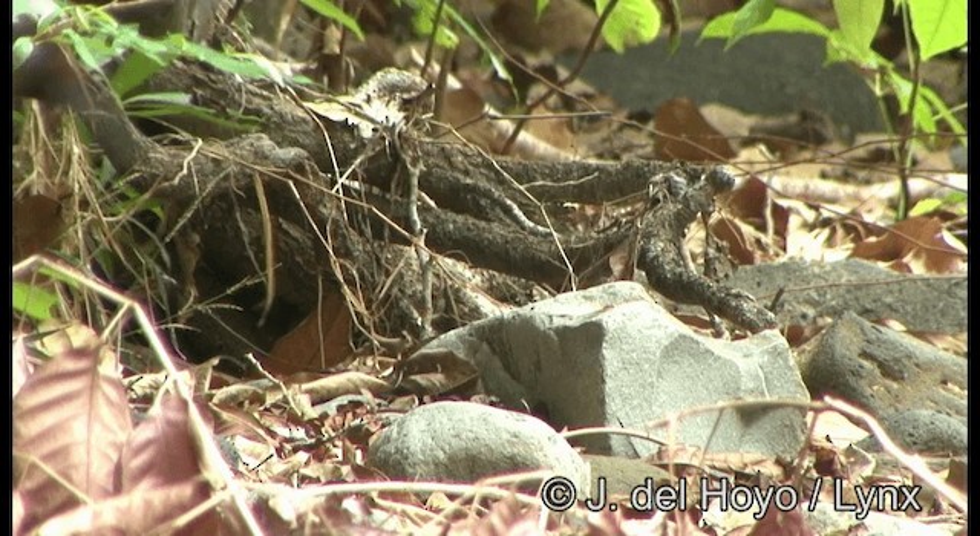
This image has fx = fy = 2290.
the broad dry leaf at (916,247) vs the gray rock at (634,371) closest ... The gray rock
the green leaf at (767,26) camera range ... 7.3 feet
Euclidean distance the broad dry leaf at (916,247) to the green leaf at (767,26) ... 1.1 feet
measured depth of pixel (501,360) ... 5.2 feet
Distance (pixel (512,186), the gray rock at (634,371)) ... 0.7 feet
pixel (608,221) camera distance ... 5.5 feet
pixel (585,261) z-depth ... 5.4 feet
